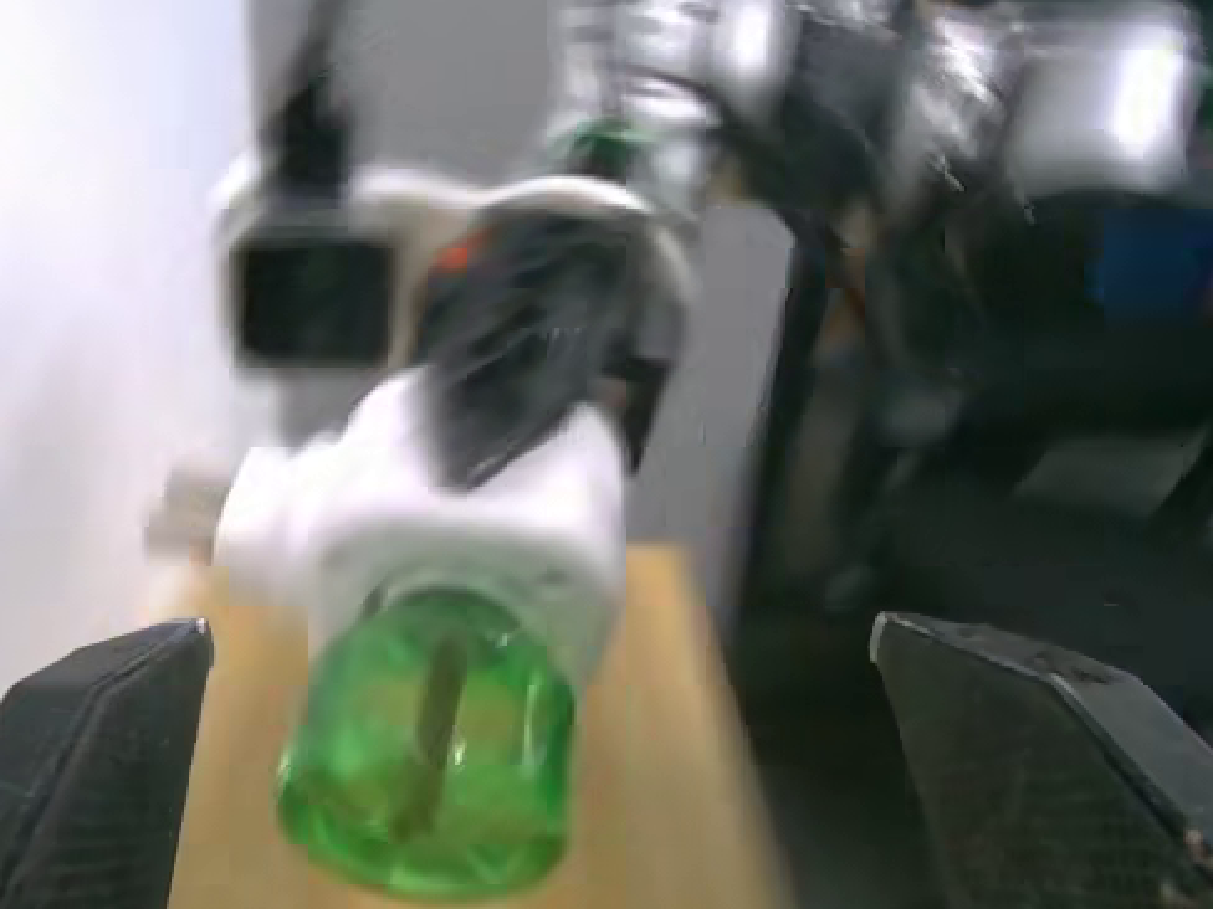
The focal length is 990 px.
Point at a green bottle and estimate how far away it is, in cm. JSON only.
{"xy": [426, 758], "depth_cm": 12.1}
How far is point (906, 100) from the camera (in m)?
0.30
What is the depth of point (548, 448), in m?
0.15
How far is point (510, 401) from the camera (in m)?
0.15
